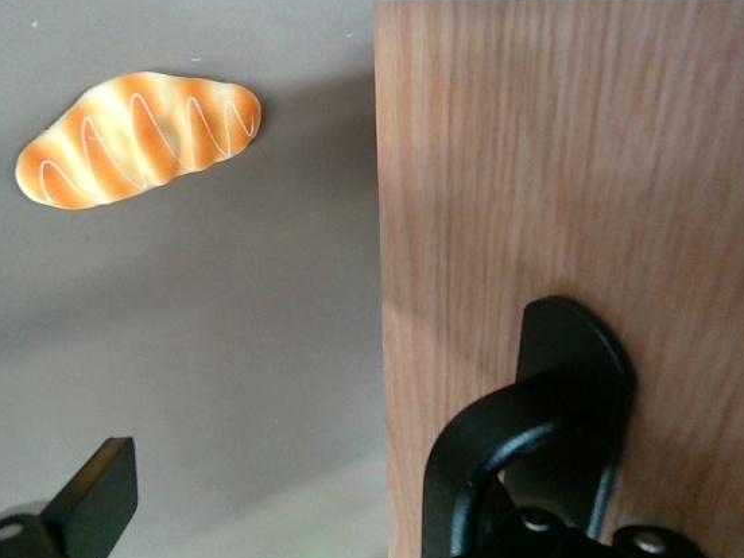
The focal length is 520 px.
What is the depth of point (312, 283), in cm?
39.6
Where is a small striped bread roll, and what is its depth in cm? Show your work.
Position in the image: (139, 130)
Edge pixels: (17, 178), (247, 89)
Size in pixels = √((247 − 17)² + (178 − 89)²) = 247 px
Actual size ≈ 13.4 cm
Distance from the camera = focal length × actual size / size in pixels = 520 × 13.4 / 247 = 28.2 cm
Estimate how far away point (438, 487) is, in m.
0.12
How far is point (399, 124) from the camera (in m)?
0.17
